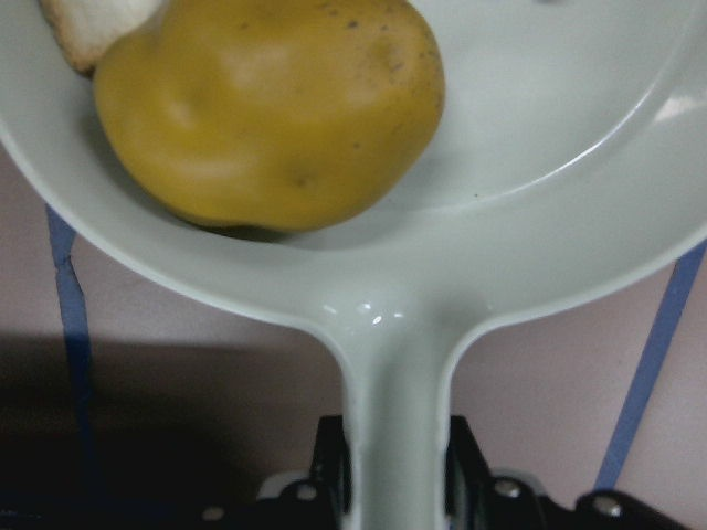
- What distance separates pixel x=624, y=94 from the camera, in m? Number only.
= 0.175
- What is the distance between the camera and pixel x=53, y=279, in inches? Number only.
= 7.9
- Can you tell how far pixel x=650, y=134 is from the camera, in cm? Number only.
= 17.0
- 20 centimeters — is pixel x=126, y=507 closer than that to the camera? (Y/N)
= N
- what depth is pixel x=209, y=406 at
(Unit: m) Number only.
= 0.224
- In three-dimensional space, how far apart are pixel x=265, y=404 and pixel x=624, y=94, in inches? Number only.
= 7.2
